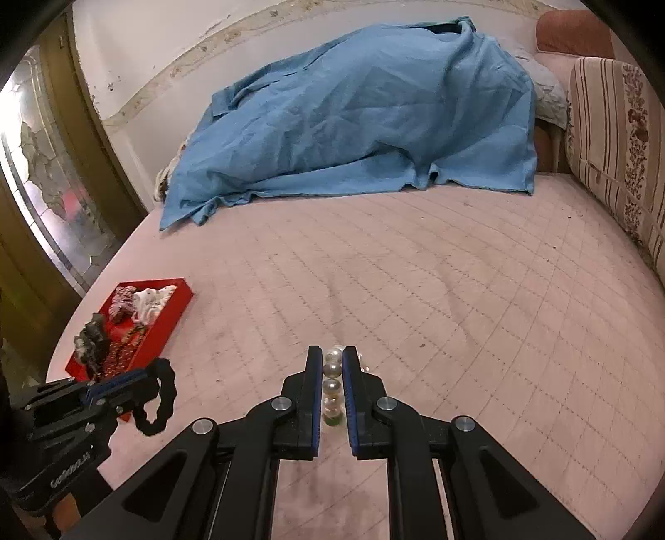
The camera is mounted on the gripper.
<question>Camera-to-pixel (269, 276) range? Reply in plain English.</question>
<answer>Roughly 14.1 in.</answer>
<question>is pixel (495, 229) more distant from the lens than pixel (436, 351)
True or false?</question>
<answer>True.</answer>
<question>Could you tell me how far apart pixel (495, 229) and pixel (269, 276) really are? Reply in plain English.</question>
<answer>My estimate is 13.3 in.</answer>
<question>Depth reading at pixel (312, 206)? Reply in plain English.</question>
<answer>Estimated at 18.7 in.</answer>
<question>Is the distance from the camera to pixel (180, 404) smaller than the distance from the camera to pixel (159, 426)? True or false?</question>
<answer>False.</answer>
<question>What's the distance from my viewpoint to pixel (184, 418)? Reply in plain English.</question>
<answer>Roughly 8.7 in from the viewpoint.</answer>
